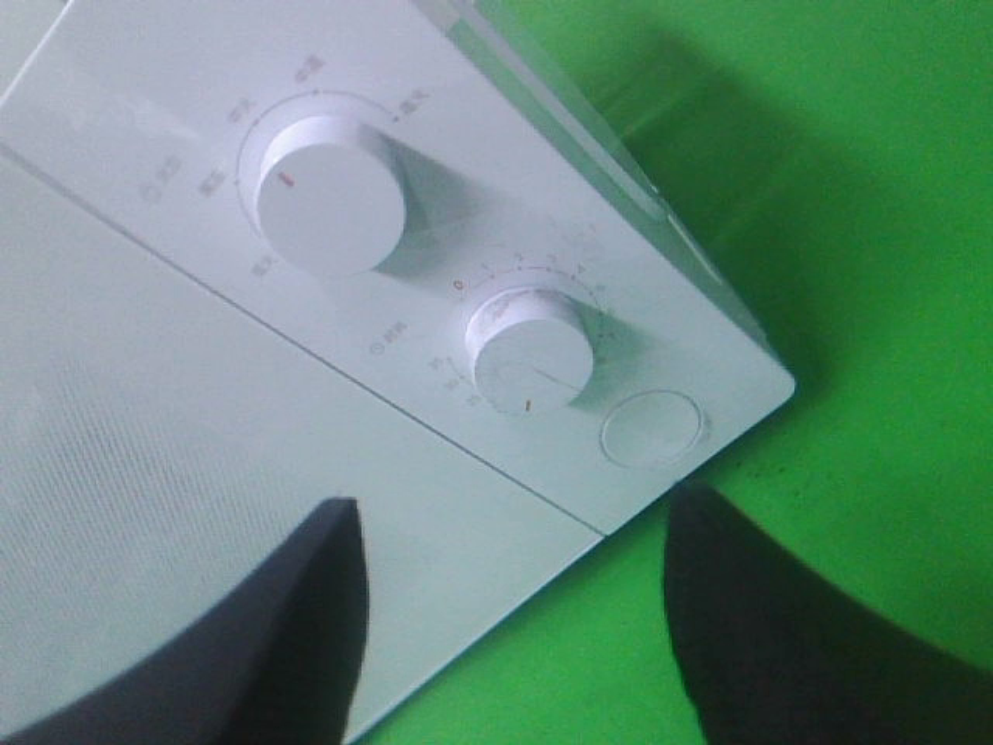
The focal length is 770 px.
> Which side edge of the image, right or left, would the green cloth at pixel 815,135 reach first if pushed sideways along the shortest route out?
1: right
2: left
1
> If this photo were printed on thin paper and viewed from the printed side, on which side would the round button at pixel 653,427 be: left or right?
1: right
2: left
1
